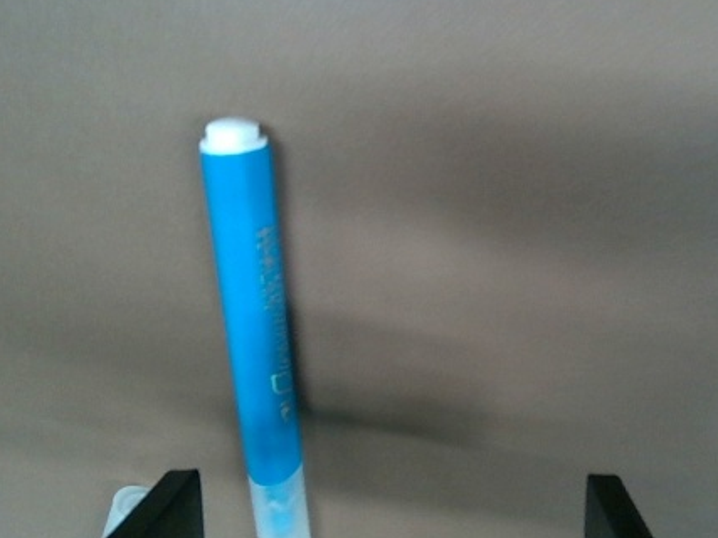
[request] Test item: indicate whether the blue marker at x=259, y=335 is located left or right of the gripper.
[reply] left
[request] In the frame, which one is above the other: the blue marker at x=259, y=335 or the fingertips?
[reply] the blue marker at x=259, y=335
